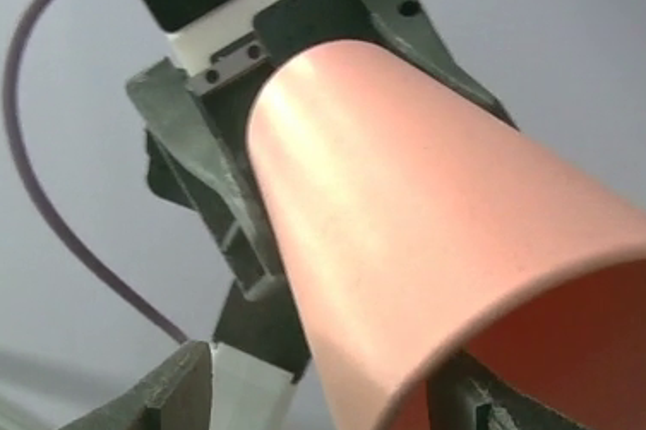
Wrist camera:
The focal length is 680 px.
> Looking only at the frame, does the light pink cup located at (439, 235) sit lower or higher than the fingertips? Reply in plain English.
In the frame, the light pink cup located at (439, 235) appears higher than the fingertips.
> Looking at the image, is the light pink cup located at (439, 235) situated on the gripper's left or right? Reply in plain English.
Hmm, right.
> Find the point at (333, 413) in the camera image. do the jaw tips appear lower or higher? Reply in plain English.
The jaw tips are higher in the camera image.
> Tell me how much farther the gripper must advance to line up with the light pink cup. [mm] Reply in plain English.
That'd be 7 millimeters.
